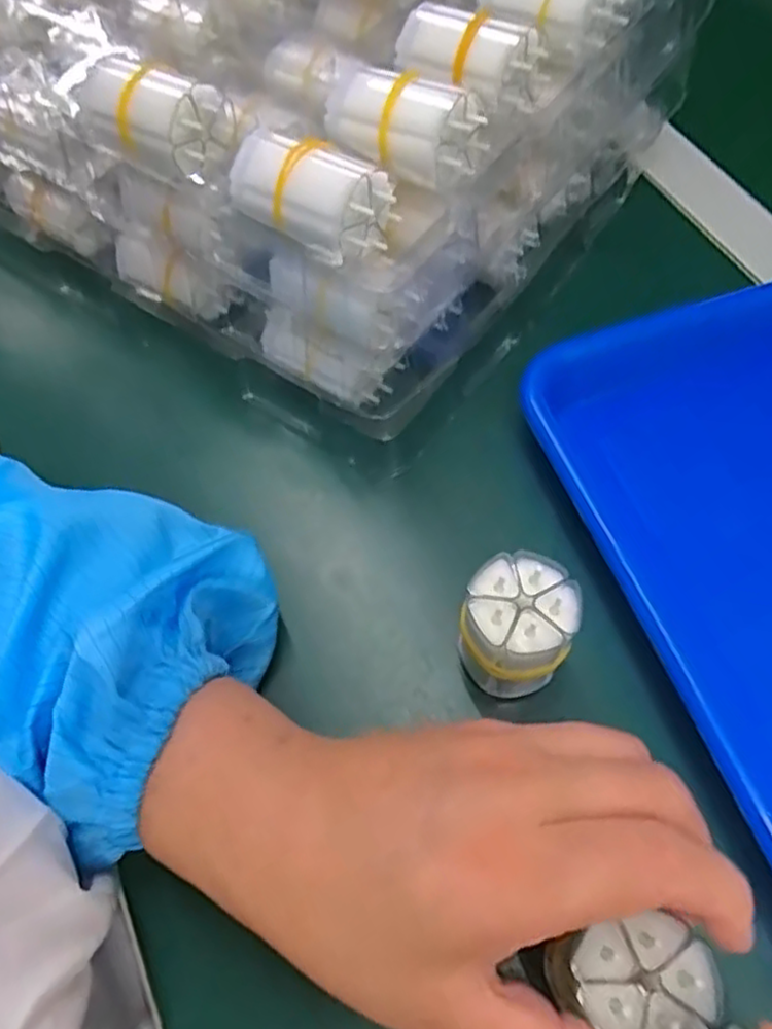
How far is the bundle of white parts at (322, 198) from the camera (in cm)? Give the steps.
Edge pixels: (229, 170), (386, 245)
Physical size ~ 6.9 cm
Size in the image = sqrt((386 - 229)**2 + (245 - 170)**2) = 174 px
Focal length ~ 720 px
Distance = focal length * physical size / size in the image = 720 * 6.9 / 174 = 28.6 cm
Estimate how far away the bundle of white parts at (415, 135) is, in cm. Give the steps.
Edge pixels: (325, 102), (487, 150)
Physical size ~ 6.9 cm
Size in the image = sqrt((487 - 325)**2 + (150 - 102)**2) = 169 px
Distance = focal length * physical size / size in the image = 720 * 6.9 / 169 = 29.4 cm
